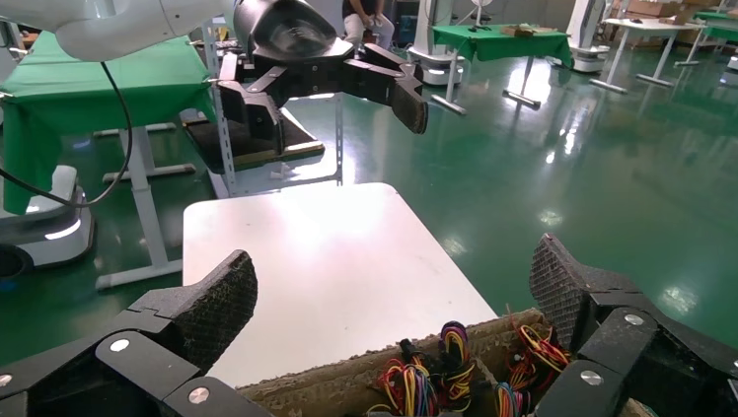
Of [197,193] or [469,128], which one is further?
[469,128]

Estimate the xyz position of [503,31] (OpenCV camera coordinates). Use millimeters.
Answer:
(1052, -1390, 3411)

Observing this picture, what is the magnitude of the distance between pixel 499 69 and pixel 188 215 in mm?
4236

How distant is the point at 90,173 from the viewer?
260.2 centimetres

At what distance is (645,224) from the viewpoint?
224.8cm

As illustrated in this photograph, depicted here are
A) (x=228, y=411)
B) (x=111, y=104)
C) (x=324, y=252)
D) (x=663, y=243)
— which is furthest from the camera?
(x=663, y=243)

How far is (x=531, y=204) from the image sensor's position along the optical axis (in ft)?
7.74

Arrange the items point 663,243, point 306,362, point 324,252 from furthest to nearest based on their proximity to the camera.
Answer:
point 663,243 > point 324,252 > point 306,362

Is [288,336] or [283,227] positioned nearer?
[288,336]

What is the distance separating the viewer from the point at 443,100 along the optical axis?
3.64 metres

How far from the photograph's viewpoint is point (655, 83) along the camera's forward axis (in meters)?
4.38

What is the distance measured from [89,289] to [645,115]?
4065mm

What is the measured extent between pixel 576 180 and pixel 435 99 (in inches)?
58.86

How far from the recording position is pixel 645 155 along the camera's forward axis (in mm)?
2952

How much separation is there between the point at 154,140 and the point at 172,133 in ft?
0.50

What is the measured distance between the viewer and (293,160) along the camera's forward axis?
78.45 inches

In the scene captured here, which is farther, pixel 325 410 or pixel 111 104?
pixel 111 104

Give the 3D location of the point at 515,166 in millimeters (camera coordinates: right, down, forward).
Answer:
(921, -266, 2733)

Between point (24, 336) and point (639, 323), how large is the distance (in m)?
2.03

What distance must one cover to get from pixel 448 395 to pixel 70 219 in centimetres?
196.9

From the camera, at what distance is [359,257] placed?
961 millimetres

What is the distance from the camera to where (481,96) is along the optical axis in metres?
3.85

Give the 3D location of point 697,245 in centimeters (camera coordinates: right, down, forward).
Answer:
(159.5, 18.3, 209.7)
